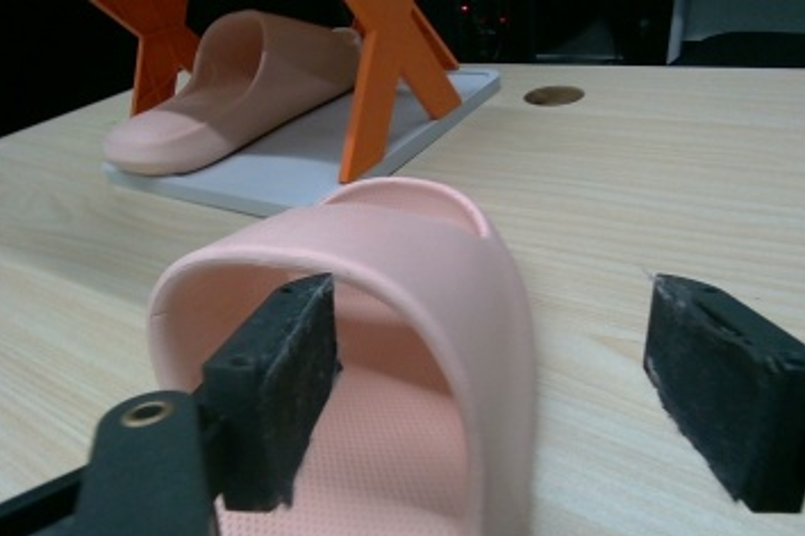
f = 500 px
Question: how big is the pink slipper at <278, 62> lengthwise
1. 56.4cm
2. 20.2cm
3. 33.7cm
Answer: 2.

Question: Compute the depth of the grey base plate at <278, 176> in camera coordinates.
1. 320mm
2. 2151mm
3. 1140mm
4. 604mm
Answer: 1.

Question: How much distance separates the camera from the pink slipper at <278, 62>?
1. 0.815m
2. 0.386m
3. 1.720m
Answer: 2.

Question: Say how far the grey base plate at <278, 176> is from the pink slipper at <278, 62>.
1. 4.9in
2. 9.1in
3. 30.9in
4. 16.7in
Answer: 1.

